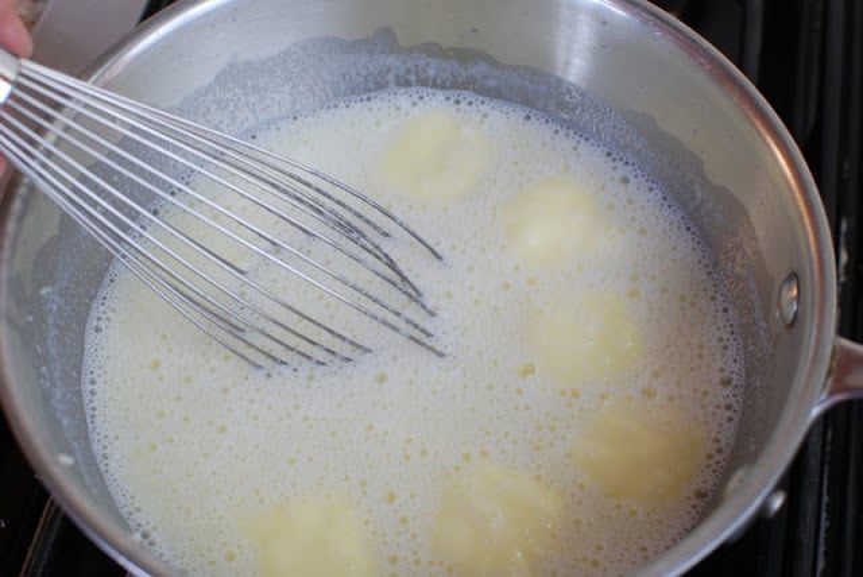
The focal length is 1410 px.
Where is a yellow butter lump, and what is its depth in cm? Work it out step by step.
Position in the image: (641, 452)
Edge pixels: (573, 446), (704, 457)
Size in the image = √((704 − 573)² + (457 − 446)²) = 131 px
Actual size ≈ 4.0 cm
Depth = focal length × actual size / size in the image = 1410 × 4.0 / 131 = 43.1 cm
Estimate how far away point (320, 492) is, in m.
0.427
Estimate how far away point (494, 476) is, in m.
0.427
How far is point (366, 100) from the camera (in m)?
0.510
